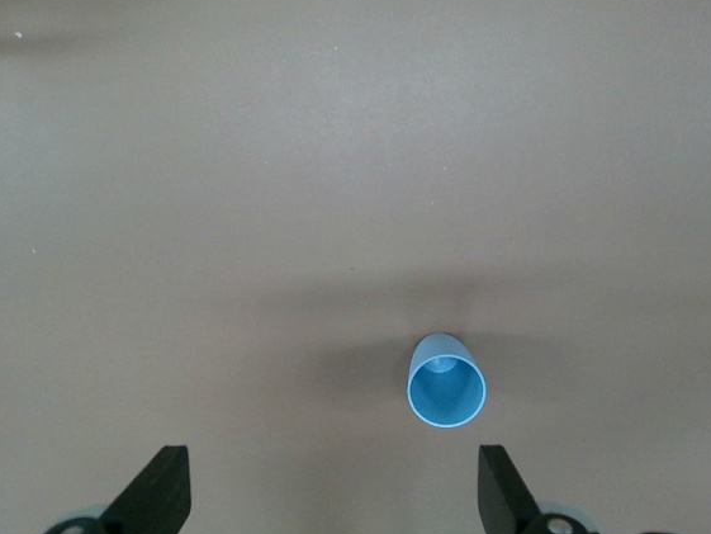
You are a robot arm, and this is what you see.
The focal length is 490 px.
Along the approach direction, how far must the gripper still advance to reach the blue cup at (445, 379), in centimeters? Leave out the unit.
40.9
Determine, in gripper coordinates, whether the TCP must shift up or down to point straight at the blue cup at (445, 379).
down
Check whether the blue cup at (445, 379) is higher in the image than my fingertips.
yes
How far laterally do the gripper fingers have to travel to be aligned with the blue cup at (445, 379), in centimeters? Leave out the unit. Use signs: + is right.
+10.3
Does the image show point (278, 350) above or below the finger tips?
above
